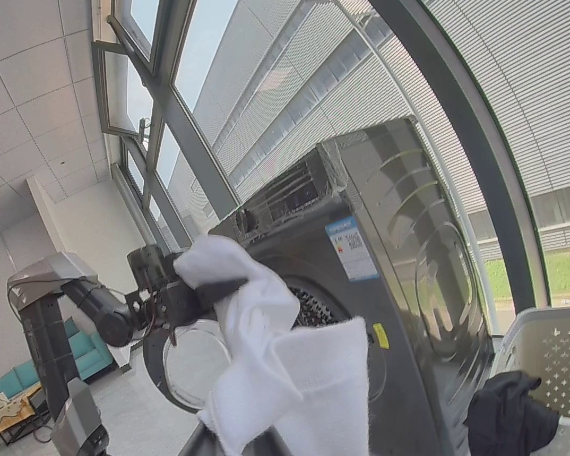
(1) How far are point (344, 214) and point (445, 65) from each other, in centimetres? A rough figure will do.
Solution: About 47 cm.
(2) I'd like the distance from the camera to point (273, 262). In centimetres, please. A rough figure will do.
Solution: 68 cm or so.
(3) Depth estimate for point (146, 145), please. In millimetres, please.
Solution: That's 2960 mm.
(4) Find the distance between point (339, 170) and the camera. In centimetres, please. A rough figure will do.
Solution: 45 cm, roughly.
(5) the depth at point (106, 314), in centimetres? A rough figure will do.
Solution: Point (106, 314) sits about 34 cm away.
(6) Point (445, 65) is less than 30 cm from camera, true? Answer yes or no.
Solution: No
